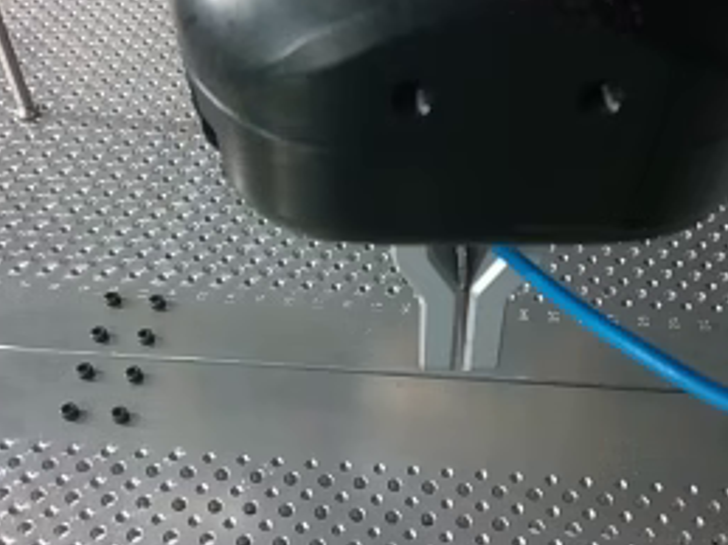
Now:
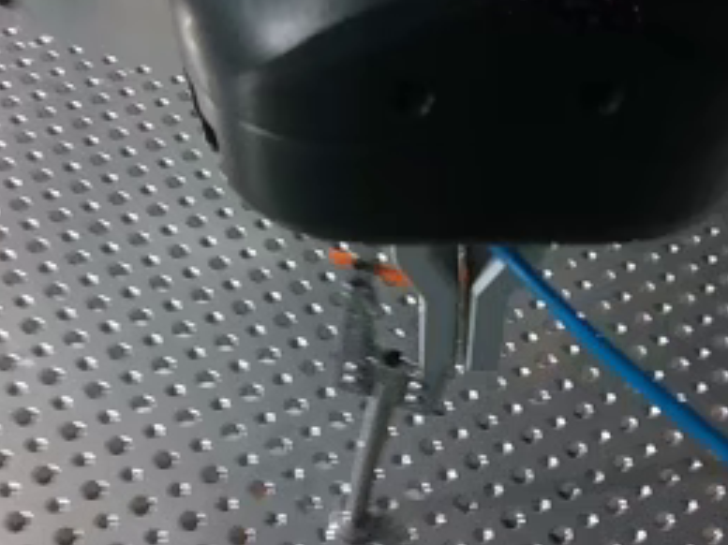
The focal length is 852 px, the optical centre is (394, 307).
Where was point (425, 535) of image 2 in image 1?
out of view
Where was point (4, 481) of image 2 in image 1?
out of view
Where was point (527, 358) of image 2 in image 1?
out of view
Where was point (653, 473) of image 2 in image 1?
out of view
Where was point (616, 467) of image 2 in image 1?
out of view
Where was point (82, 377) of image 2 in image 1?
out of view
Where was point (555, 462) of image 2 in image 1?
out of view
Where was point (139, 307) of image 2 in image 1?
out of view
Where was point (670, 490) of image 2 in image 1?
out of view
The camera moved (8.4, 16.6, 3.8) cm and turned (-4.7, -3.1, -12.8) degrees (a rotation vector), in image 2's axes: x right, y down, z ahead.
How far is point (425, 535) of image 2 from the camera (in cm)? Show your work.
In image 1: out of view, so can't triangulate
Depth: about 33.7 cm
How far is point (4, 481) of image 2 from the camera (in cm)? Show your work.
In image 1: out of view, so can't triangulate
Depth: about 33.0 cm
